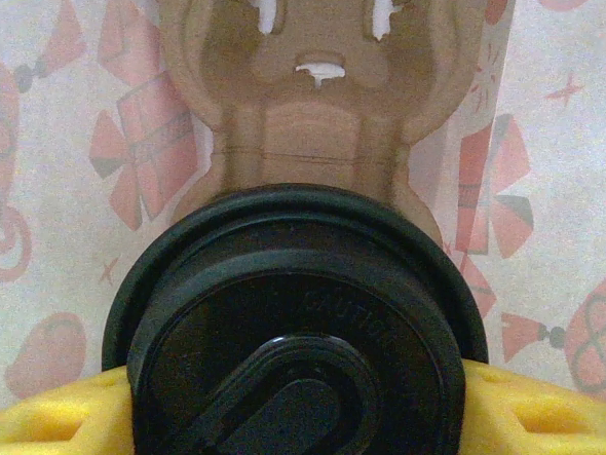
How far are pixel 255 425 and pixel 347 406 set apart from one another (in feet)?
0.059

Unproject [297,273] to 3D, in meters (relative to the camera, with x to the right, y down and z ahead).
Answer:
(-0.001, 0.008, 0.071)

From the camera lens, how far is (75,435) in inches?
2.40

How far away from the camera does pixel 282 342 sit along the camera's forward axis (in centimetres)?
7.2

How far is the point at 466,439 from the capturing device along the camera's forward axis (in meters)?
0.080

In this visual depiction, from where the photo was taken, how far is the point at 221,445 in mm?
77

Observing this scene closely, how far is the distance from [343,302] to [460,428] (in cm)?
3.9

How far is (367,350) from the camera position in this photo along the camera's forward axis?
75 mm

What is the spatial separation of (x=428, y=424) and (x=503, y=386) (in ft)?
0.052

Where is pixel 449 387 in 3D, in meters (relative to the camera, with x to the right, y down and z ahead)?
(0.028, 0.031, 0.077)

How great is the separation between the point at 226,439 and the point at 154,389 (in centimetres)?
1.7

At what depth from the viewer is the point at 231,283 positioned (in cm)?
7.1

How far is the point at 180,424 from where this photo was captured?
0.076m

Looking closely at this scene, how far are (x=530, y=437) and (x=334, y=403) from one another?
3.2 centimetres

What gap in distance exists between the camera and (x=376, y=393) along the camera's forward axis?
7.5 centimetres

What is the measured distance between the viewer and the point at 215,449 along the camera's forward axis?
0.077 meters

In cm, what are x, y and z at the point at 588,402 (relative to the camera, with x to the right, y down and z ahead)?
(4.9, 3.0, 7.0)

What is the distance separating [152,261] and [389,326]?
5.1 centimetres
